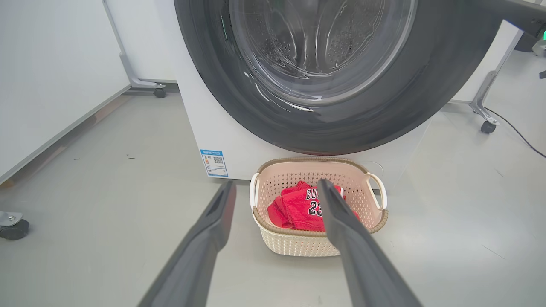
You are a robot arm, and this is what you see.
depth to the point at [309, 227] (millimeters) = 393
